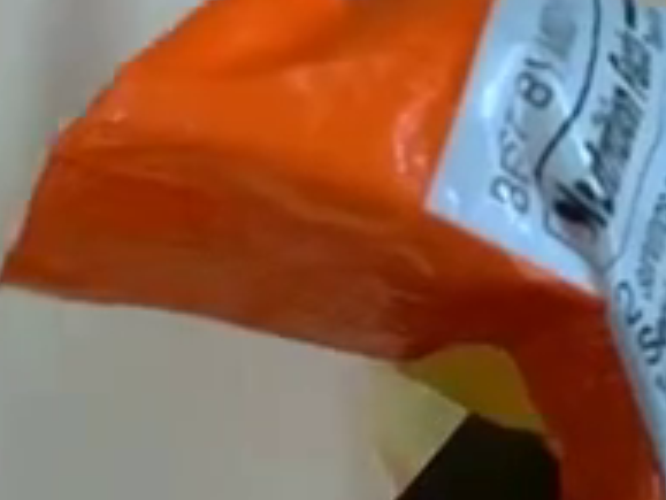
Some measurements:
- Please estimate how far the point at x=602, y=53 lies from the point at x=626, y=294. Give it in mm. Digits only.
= 20
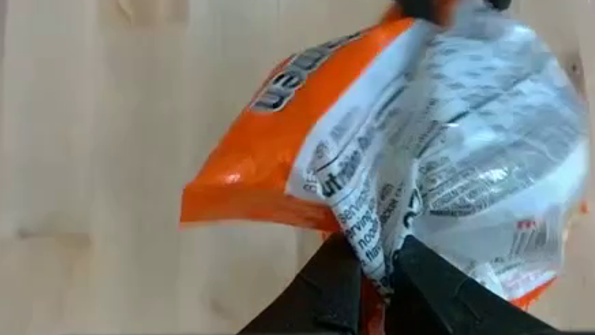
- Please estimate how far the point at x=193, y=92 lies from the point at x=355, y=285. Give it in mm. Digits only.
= 149
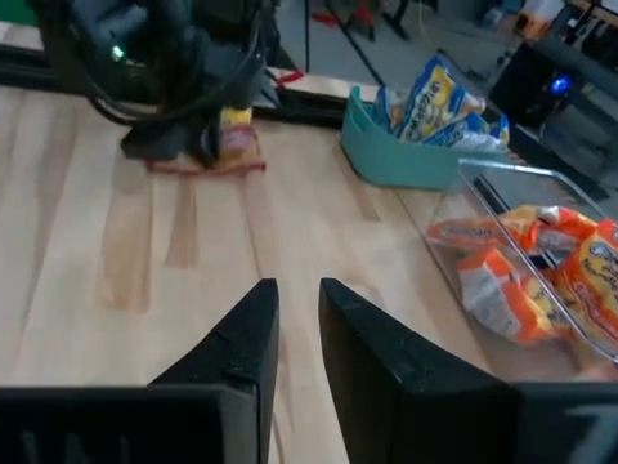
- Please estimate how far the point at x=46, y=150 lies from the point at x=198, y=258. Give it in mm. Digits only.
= 212
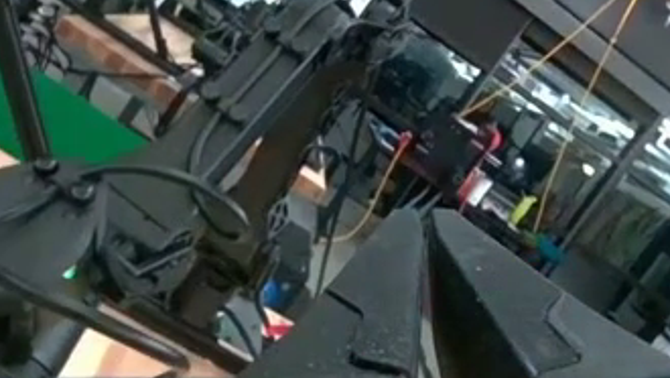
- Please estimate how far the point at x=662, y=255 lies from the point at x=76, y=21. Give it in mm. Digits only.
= 4357
